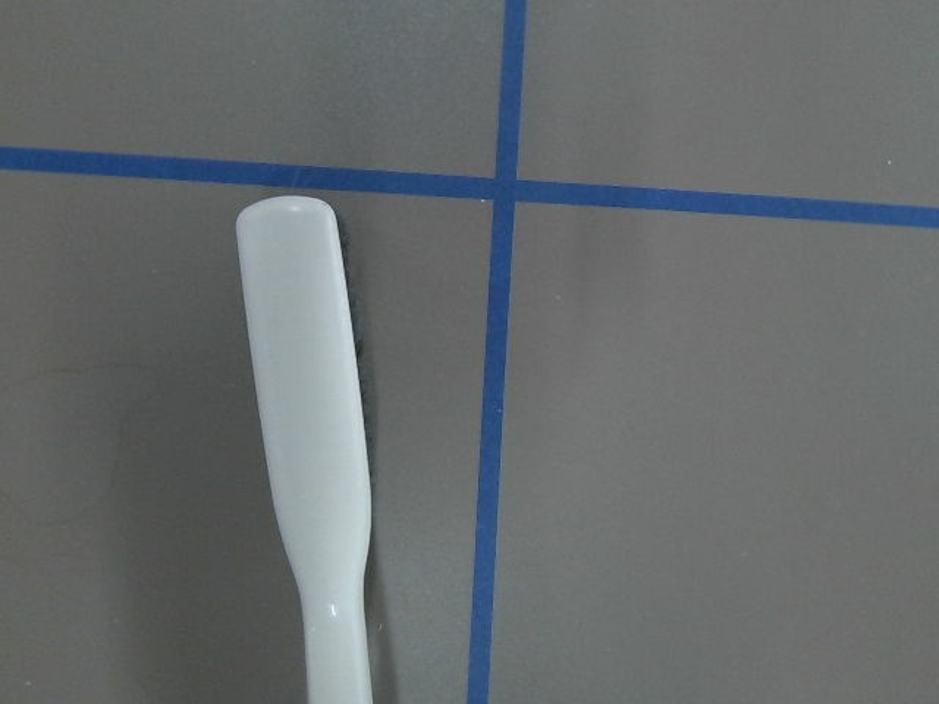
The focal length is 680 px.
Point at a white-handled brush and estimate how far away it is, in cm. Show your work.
Position in the image: (288, 235)
Edges: (267, 458), (364, 444)
Span in pixels = √((364 - 267)² + (458 - 444)²) = 98 px
Real span ≈ 4.2 cm
Distance = focal length · real span / span in pixels = 680 · 4.2 / 98 = 29.1 cm
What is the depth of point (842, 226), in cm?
33.2
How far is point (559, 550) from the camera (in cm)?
32.8
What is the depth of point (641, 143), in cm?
32.2
